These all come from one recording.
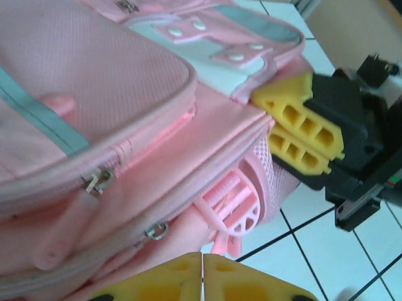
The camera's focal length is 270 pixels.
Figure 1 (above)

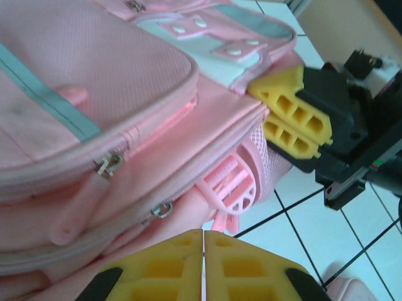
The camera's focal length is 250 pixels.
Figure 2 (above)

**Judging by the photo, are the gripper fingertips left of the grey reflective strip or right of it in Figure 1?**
right

